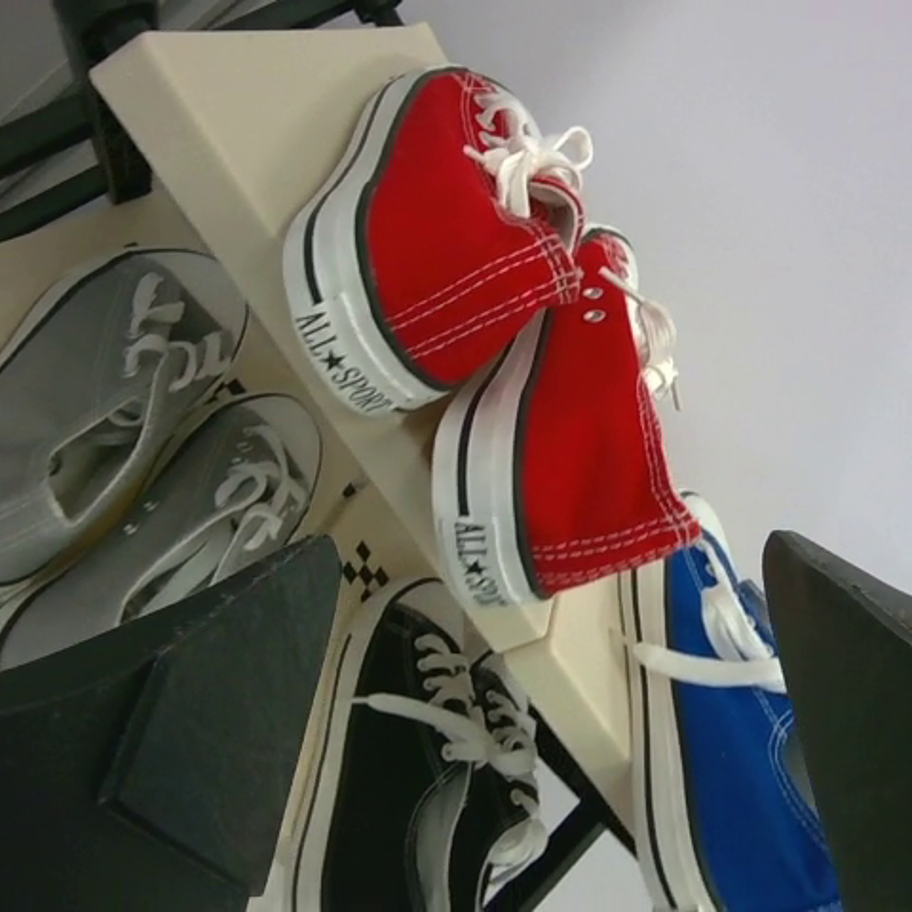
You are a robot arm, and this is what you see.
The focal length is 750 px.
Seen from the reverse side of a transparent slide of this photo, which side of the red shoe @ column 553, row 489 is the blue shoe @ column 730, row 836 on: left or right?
Left.
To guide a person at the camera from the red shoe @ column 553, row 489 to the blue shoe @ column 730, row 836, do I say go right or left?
Right.
